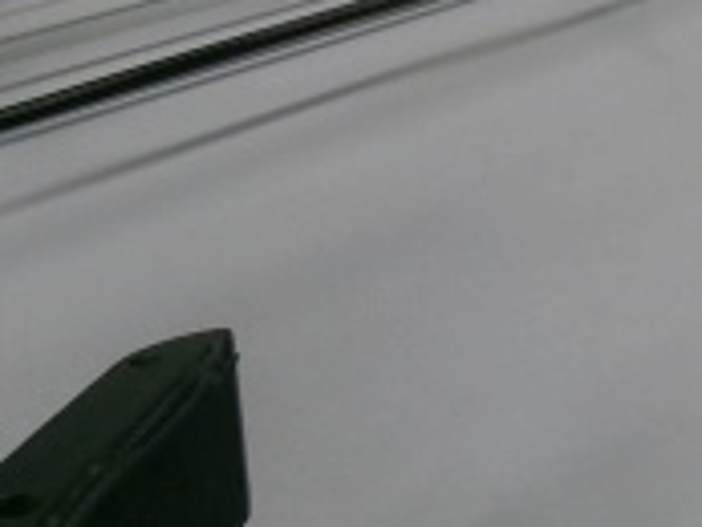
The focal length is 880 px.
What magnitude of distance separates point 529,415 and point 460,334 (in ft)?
0.07

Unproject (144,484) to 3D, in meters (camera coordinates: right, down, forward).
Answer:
(-0.017, 0.018, 0.075)

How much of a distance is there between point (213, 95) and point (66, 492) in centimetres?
16.9

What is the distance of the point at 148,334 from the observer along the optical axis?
0.18 meters

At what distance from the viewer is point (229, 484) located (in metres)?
0.09

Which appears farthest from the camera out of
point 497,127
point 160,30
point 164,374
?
point 160,30

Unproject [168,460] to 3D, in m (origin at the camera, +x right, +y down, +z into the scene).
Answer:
(-0.015, 0.017, 0.079)

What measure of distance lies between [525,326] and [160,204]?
0.276ft

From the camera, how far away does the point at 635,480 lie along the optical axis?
152mm

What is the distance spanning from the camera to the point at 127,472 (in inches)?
2.89

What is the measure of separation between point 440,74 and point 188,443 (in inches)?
6.48

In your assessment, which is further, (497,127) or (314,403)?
(497,127)

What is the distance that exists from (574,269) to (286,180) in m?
0.07

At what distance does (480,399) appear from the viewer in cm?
16.5

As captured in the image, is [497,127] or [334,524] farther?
[497,127]

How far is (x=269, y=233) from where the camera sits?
0.20 m

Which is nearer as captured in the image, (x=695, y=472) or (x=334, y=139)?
(x=695, y=472)

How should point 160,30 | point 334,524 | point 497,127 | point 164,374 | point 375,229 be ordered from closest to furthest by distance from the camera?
point 164,374 → point 334,524 → point 375,229 → point 497,127 → point 160,30

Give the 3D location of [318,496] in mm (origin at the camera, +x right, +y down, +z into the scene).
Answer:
(-5, 41, 155)

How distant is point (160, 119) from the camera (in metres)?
0.22

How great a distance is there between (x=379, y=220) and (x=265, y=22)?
0.08m

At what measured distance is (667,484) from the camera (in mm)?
151

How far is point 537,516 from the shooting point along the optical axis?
5.87 inches
